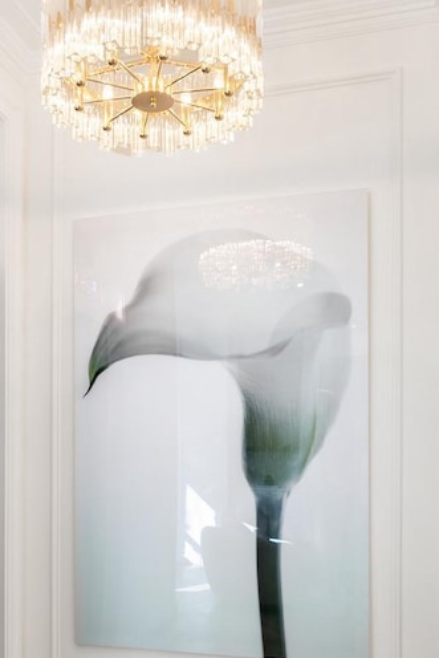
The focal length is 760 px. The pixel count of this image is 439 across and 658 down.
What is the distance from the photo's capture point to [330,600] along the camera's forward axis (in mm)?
2726

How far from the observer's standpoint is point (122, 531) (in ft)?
9.71

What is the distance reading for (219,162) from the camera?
10.2ft

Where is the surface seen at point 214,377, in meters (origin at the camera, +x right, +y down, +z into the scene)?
(-0.02, 0.19, 2.95)

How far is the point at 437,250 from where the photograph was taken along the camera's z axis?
9.34ft

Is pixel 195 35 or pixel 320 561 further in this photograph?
pixel 320 561

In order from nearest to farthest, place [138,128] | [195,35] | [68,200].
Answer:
[195,35], [138,128], [68,200]

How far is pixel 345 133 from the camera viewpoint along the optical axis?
3.03 m

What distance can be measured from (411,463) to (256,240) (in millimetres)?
1024

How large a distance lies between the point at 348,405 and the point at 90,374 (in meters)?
1.04

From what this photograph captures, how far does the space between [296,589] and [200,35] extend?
1888 mm

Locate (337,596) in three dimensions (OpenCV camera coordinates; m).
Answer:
(0.44, 0.98, 2.72)

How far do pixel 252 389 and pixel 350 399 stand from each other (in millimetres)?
367

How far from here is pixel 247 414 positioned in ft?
9.49

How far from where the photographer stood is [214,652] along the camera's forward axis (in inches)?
110

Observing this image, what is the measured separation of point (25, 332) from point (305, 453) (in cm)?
128

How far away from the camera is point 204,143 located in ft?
7.29

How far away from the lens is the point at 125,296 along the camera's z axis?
311 cm

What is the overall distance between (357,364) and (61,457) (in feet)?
4.09

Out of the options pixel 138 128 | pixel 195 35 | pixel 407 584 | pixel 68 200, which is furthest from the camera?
pixel 68 200

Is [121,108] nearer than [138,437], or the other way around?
[121,108]

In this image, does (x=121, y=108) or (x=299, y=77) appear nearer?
(x=121, y=108)

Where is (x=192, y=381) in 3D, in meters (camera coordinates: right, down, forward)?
(-0.10, 0.21, 2.97)
